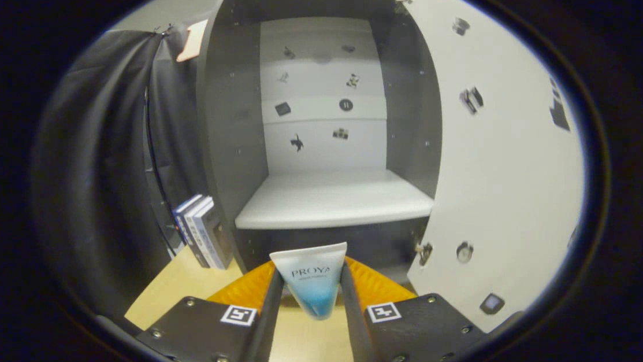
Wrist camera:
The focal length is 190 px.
How far is the white shelf at (337, 200) located from the light wooden table at (180, 287)? Approximately 59.7cm
how far the white back panel at (322, 93) from the dark cabinet at (227, 116) Approximately 30.3cm
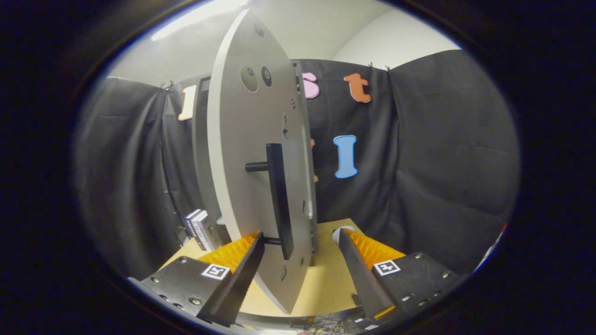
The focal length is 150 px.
How far is pixel (351, 257) located from the small box at (199, 228)? Approximately 80.4cm
how far pixel (204, 268) from the table at (326, 284) Approximately 60.4cm
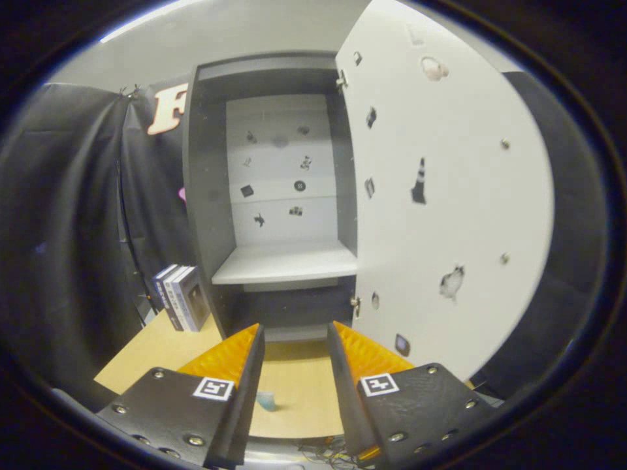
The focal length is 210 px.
How far is the light wooden table at (298, 385) located from the cabinet at (272, 196)? Approximately 64.7cm
how far pixel (247, 111) from the pale shelf at (285, 261) Approximately 59.9cm
